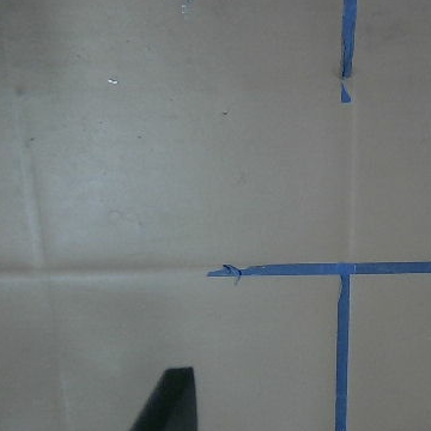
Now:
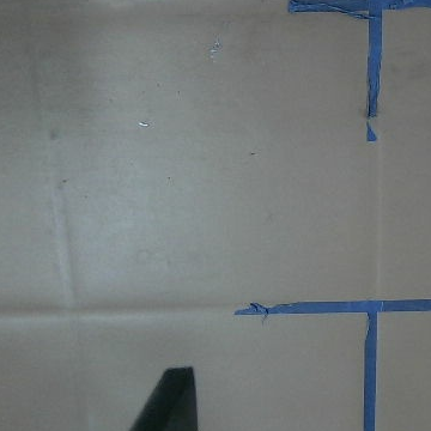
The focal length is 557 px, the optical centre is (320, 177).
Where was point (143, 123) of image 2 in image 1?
[112, 81]
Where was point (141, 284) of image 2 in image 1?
[112, 245]
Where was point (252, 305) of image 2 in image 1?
[224, 267]
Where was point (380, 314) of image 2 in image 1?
[352, 276]
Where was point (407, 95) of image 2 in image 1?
[382, 55]
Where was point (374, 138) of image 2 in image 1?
[348, 99]
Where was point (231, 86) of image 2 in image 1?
[203, 44]
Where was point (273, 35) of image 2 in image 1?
out of view
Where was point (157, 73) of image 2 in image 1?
[126, 29]
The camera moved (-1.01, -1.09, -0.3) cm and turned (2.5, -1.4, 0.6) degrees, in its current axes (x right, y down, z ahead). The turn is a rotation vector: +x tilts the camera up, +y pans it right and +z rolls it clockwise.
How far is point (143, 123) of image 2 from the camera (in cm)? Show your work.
Match in image 1: (112, 81)
Lens distortion: small
Corrected for the turn = (112, 81) rotated by (-2.5, 1.4, -0.6) degrees = (128, 109)
Shift in x = 128 − 143 = -15 px
Pixels from centre = 128 − 320 = -192 px
Depth = (focal length × move right − pixels from centre × move ahead) ÷ shift = (557 × (-1.01) − (-192) × (-0.3)) ÷ (-15) = (-562.57 − 57.6) ÷ (-15) = -620.17 ÷ (-15) = 41.3 cm
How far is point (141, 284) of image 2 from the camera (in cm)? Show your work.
Match in image 1: (112, 245)
Lens distortion: small
Corrected for the turn = (112, 245) rotated by (-2.5, 1.4, -0.6) degrees = (127, 271)
Shift in x = 127 − 141 = -14 px
Pixels from centre = 127 − 320 = -193 px
Depth = (focal length × move right − pixels from centre × move ahead) ÷ shift = (557 × (-1.01) − (-193) × (-0.3)) ÷ (-14) = (-562.57 − 57.9) ÷ (-14) = -620.47 ÷ (-14) = 44.3 cm
